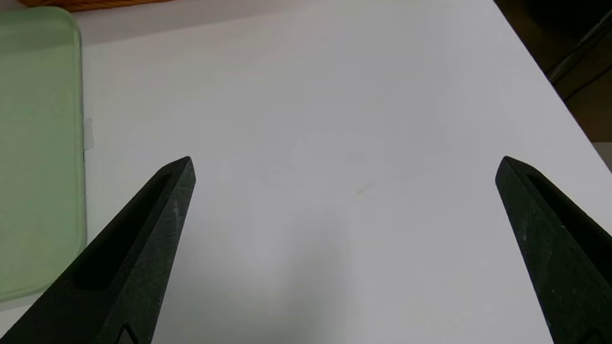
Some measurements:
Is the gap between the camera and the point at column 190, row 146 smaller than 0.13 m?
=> No.
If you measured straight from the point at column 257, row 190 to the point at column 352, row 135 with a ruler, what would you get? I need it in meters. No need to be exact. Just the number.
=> 0.09
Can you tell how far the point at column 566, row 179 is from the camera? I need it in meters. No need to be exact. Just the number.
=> 0.31
